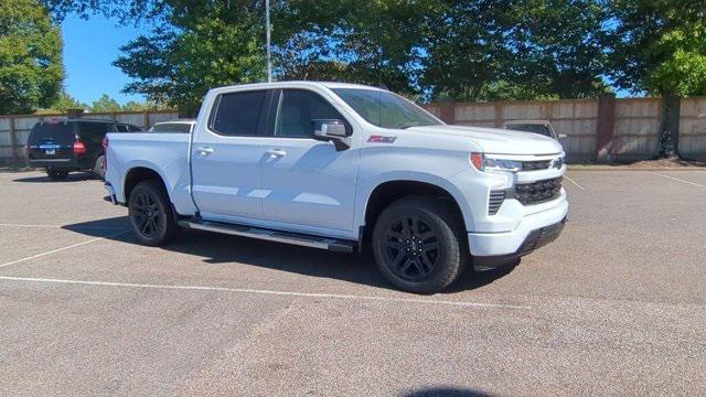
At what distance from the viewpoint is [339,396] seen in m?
3.55

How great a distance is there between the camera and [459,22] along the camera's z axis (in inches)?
983

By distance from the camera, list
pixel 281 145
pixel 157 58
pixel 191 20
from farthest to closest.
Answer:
pixel 157 58 → pixel 191 20 → pixel 281 145

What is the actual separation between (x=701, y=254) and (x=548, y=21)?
18.7 meters

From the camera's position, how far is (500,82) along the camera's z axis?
27.8 meters

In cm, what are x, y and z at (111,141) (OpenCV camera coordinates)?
(-327, -77, 798)

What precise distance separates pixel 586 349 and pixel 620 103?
21.2m

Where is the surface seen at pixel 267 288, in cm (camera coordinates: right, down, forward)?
(-83, 87, 570)

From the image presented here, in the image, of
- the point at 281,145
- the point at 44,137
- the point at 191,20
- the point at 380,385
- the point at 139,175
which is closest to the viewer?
the point at 380,385

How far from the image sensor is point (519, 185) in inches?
203

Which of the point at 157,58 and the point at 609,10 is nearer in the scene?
the point at 609,10

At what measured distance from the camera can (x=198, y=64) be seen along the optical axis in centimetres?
2212

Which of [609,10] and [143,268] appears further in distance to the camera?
[609,10]

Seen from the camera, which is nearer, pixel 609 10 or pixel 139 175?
pixel 139 175

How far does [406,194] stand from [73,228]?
600cm

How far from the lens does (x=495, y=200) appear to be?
5.02m

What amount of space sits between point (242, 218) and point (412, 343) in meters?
3.01

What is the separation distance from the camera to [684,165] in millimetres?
20906

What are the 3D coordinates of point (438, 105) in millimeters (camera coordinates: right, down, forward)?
(3575, -3898, 24609)

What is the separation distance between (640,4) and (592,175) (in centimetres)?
740

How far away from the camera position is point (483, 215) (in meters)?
5.02

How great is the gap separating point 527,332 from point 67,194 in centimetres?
1266

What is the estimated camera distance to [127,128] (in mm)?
19922
